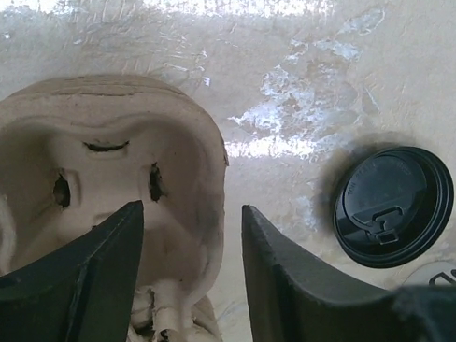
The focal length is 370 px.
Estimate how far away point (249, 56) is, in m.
0.221
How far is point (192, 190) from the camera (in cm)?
16.4
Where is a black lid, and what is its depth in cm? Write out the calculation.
Pixel: (393, 208)
Edges: (337, 237), (450, 176)
Size in pixels = sqrt((450 - 337)**2 + (237 - 176)**2) = 128 px
True size ~ 9.0 cm
Depth = focal length * true size / size in pixels = 370 * 9.0 / 128 = 26.0 cm
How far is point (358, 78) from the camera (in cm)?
23.9
